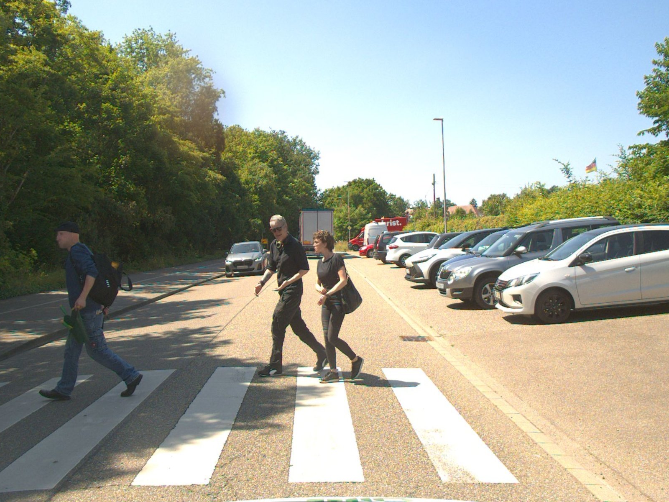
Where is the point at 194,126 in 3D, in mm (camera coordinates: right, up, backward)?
(-13069, 10997, -62678)

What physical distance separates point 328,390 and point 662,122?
1050 inches

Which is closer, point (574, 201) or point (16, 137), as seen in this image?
point (574, 201)

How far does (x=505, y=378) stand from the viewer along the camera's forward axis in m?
7.63

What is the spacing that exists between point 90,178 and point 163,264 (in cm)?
839

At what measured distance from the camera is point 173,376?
307 inches

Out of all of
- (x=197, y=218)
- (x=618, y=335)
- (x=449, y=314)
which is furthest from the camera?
(x=197, y=218)

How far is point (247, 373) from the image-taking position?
7.90 meters

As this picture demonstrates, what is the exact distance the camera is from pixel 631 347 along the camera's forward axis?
8665mm

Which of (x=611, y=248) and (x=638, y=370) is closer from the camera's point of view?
(x=638, y=370)

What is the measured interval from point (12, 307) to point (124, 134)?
68.9 ft

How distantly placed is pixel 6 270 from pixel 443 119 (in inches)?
1140

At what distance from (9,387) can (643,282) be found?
975cm

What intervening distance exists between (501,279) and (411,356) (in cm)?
380

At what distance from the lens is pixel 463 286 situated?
46.8 feet

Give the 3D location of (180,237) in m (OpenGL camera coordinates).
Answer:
(-11.08, 0.90, -48.25)

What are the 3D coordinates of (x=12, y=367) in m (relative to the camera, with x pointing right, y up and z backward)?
(-4.56, -1.57, -9.51)

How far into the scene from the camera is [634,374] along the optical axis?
7.31 m

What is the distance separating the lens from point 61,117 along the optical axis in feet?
103

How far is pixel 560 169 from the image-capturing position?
2573 centimetres

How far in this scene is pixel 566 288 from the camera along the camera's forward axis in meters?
11.7

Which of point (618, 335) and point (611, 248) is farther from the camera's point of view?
point (611, 248)

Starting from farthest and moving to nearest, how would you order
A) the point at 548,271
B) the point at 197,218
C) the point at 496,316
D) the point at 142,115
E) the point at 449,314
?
the point at 197,218 → the point at 142,115 → the point at 449,314 → the point at 496,316 → the point at 548,271
